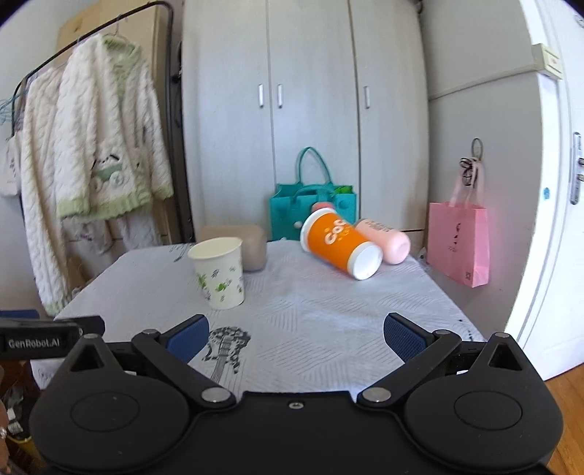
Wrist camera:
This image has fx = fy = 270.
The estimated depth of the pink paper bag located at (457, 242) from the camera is 839 mm.
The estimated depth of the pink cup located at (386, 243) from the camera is 444 mm.
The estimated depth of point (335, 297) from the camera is 370 mm.
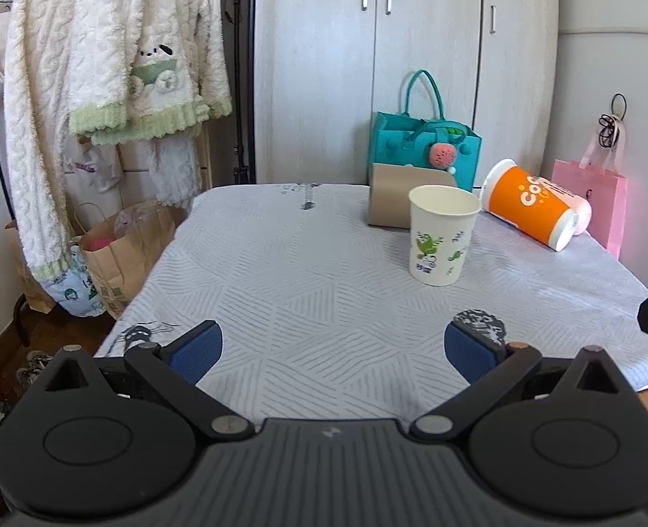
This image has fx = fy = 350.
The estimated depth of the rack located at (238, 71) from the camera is 1031 mm.
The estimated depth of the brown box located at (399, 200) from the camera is 390 mm.
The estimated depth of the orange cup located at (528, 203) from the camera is 400 mm.
